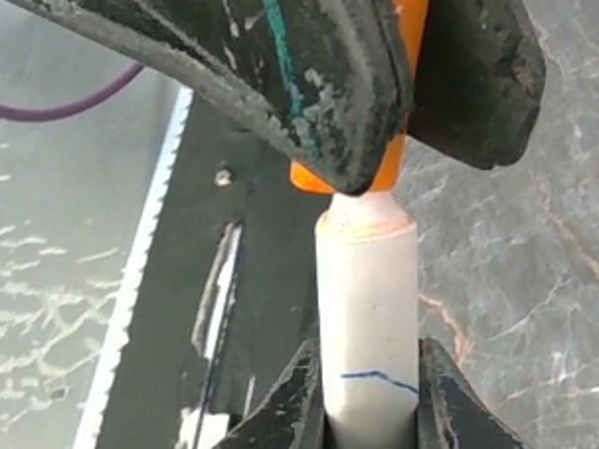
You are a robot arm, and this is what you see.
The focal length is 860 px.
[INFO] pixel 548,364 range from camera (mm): 315
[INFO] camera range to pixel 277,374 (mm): 371
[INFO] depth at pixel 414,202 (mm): 389
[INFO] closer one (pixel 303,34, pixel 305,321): pixel 303,34
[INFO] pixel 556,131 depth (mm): 374
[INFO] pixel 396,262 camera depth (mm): 104
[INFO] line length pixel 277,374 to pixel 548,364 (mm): 118
